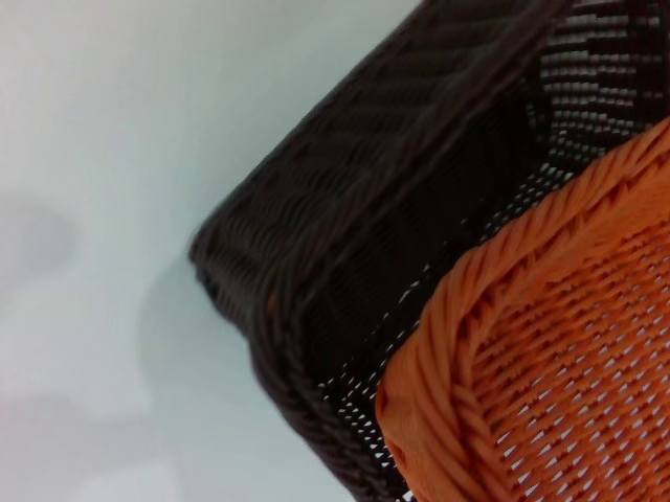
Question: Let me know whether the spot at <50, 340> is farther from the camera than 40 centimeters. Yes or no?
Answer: No.

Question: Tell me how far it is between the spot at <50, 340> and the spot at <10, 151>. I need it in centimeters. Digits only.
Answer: 7.9

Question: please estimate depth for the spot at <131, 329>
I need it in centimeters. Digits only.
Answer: 28.6

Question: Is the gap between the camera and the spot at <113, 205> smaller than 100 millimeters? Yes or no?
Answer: No.

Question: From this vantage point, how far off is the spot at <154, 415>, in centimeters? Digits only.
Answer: 30.4

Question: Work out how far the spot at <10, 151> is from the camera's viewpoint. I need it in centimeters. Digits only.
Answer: 24.1

